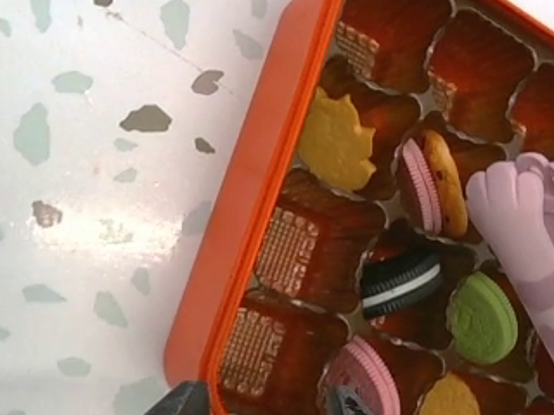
Q1. To set a cup down as far from the orange cookie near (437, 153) as possible, which side of the image should it go on, left or right?
A1. Left

Q2. Pushed sideways the short way to the frame's border, which border does the orange cookie hit, left or right?
A2. Right

